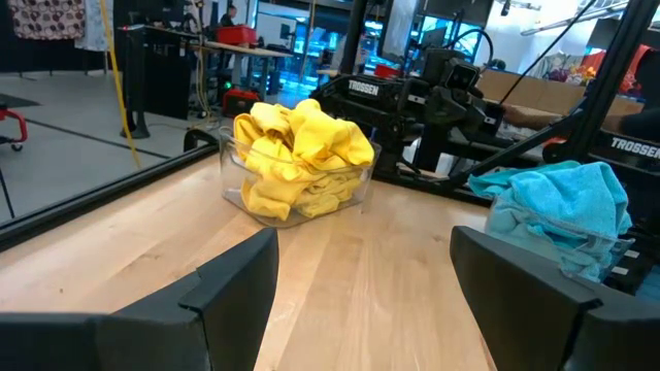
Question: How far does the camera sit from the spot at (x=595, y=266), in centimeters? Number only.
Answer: 41.5

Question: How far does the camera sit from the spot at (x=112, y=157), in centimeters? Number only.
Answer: 277.8

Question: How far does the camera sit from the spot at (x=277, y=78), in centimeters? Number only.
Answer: 496.1

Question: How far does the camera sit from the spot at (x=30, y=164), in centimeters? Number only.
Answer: 237.8

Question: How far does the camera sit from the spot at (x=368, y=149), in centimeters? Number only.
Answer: 56.6

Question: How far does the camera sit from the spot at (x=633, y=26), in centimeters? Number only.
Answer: 59.1

